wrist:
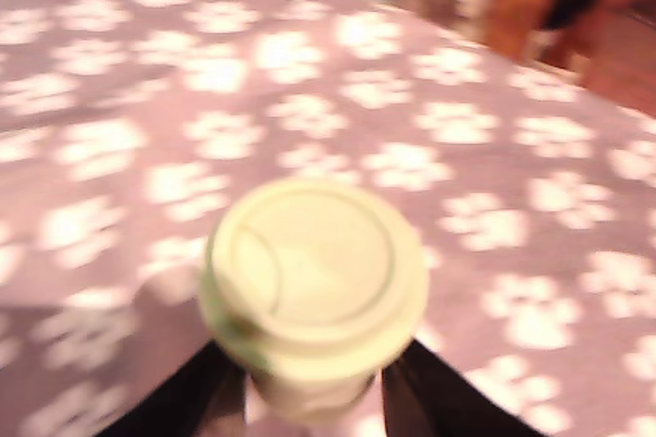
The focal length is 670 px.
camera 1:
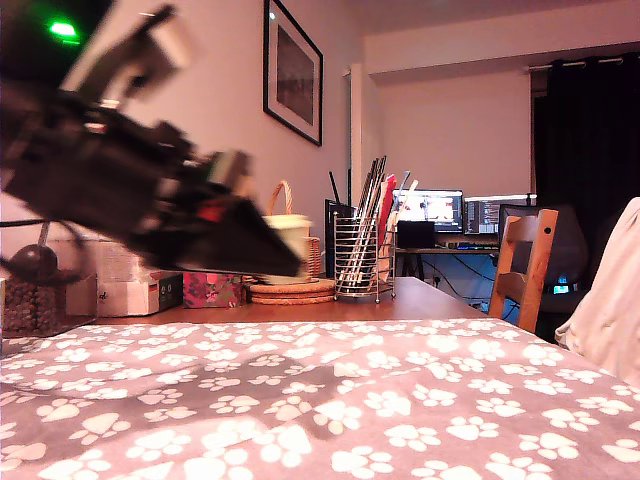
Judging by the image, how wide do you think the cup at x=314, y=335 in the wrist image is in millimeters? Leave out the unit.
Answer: 33
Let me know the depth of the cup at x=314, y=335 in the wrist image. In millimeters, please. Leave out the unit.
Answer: 91
